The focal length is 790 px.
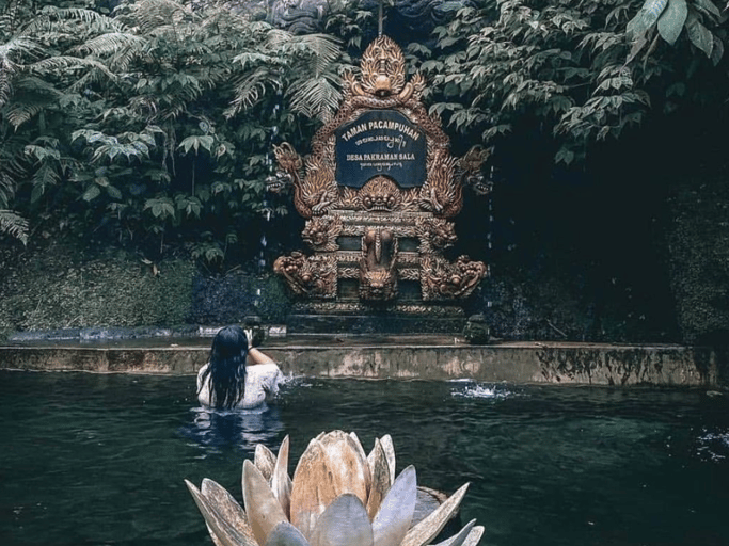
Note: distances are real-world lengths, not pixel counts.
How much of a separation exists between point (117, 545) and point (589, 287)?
9.00 metres

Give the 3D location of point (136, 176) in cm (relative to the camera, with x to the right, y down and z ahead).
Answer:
(-351, -149, 1225)

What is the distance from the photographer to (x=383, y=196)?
11567 mm

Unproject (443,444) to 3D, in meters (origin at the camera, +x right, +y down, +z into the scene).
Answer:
(0.58, 1.25, 5.79)

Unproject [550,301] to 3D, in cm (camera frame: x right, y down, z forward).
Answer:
(272, 41, 1159)

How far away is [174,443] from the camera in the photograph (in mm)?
5798

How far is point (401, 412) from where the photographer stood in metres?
6.91

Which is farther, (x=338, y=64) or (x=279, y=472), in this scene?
(x=338, y=64)

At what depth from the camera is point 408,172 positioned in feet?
38.1

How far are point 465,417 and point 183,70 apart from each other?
777cm

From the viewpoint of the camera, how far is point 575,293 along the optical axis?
37.8 ft

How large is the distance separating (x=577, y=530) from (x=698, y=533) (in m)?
0.60

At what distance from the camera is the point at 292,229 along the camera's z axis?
41.4 ft

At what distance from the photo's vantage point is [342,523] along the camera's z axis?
156cm

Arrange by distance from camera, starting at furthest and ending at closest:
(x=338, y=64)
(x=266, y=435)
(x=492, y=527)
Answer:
(x=338, y=64) > (x=266, y=435) > (x=492, y=527)

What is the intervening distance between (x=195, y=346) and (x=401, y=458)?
4.76m

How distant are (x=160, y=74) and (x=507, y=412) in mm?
7900

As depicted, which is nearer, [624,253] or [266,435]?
[266,435]

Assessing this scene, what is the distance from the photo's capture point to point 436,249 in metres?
11.5

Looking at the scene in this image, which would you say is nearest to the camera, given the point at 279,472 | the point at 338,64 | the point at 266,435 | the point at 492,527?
the point at 279,472

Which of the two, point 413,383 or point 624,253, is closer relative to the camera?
point 413,383

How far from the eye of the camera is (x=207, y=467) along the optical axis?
5152 millimetres

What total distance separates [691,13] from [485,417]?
4705 millimetres
